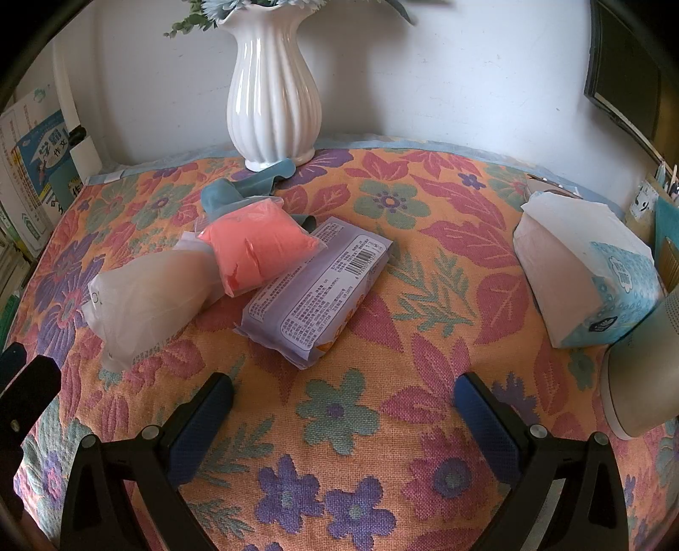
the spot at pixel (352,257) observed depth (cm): 12.7
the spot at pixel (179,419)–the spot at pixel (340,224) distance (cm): 12.4
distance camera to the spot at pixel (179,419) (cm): 7.0
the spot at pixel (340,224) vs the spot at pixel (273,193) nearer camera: spot at pixel (340,224)
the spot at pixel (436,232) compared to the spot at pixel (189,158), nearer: spot at pixel (436,232)
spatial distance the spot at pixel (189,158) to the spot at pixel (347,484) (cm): 37.8
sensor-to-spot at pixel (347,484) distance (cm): 8.5
